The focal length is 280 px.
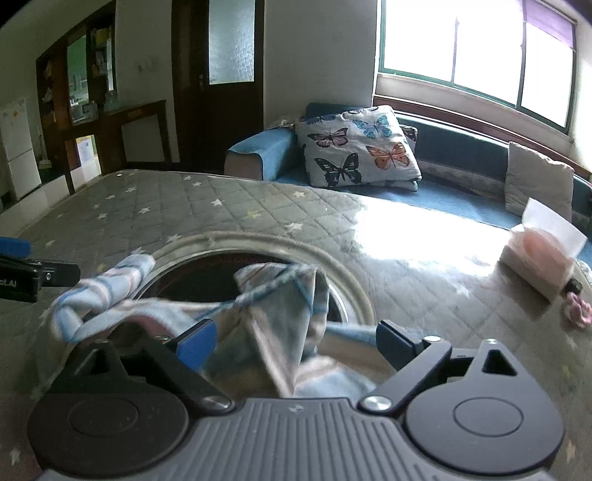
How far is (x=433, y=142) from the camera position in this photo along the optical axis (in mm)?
1405

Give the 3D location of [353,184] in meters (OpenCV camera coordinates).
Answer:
(0.288, -0.359, 1.321)

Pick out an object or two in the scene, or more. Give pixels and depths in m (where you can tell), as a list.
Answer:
- tissue box [540,255]
- butterfly pillow [359,148]: 1.298 m
- dark round plate [207,274]: 0.307 m

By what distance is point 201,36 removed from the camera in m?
1.727

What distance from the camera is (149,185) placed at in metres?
0.527

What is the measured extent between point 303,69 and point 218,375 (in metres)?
1.926

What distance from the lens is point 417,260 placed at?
33.5cm

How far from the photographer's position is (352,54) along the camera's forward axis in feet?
4.596

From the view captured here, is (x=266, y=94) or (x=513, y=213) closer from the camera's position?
(x=513, y=213)

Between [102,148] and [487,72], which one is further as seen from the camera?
[102,148]

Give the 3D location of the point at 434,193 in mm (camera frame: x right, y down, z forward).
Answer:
(763, -347, 1349)

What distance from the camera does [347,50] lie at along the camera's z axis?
54.89 inches

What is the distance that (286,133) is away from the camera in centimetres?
142.5

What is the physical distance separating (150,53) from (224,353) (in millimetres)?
2688

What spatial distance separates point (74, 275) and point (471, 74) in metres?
2.742

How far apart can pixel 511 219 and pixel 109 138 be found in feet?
11.402

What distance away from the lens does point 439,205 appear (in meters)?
1.234

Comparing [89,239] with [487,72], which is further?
[487,72]
